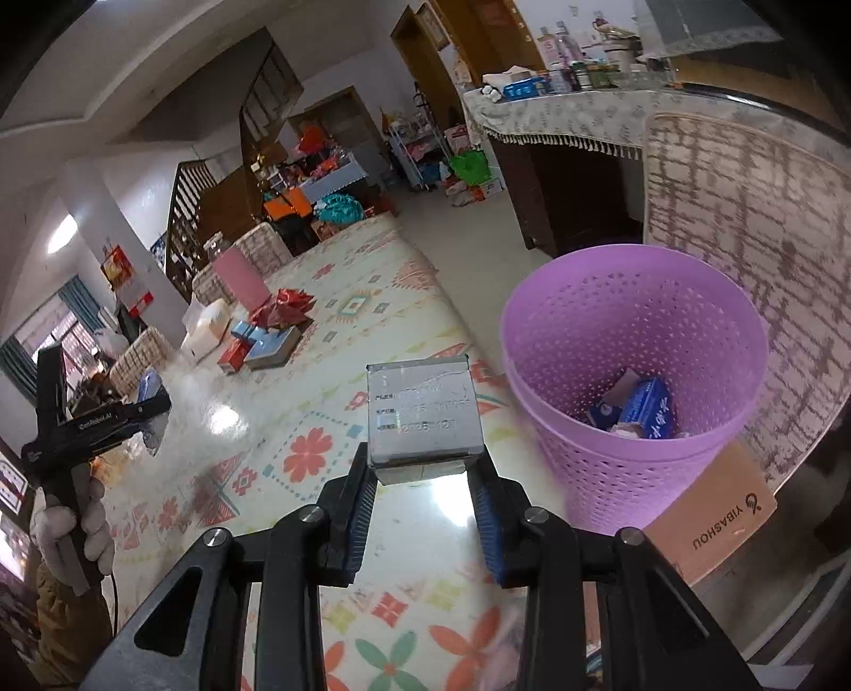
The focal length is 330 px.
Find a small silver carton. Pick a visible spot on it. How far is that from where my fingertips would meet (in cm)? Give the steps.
Where the fingertips would meet: pixel (422, 456), depth ≈ 12.9 cm
Small silver carton: pixel (423, 420), depth ≈ 9.4 cm
Forward = object depth - fingertip depth = 9.4 - 12.9 = -3.5 cm
Right of the fingertips ≈ 0.0 cm
Down from the fingertips ≈ -2.1 cm
Straight-line distance = √(forward² + right² + down²) = √((-3.5)² + 0.0² + (-2.1)²) = 4.1 cm
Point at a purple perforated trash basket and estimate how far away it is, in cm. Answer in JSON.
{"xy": [612, 330], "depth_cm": 30.4}
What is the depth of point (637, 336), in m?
0.294
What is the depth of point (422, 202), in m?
3.408
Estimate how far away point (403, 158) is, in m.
3.466
